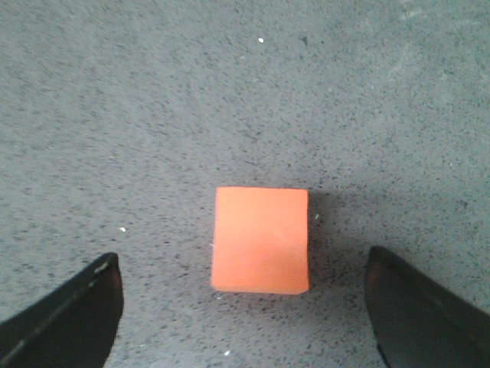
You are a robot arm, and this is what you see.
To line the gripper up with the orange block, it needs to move 8 millimetres right.
